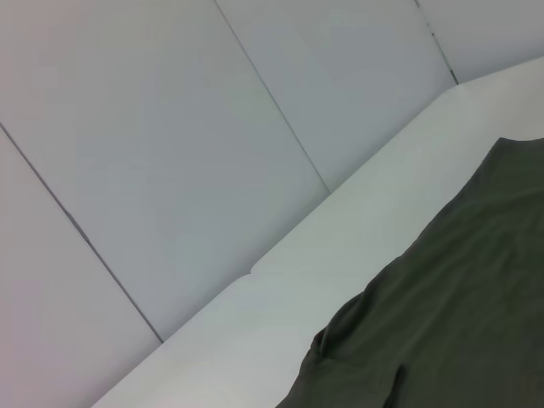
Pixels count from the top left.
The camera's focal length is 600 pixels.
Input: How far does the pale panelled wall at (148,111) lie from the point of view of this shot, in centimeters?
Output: 88 centimeters
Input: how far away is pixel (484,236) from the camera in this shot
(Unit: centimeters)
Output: 59 centimeters
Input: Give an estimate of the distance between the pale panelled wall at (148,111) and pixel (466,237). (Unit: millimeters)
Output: 497 millimeters
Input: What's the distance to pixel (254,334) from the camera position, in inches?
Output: 28 inches
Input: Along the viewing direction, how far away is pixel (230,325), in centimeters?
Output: 78 centimeters
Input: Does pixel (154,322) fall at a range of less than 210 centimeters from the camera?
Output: yes
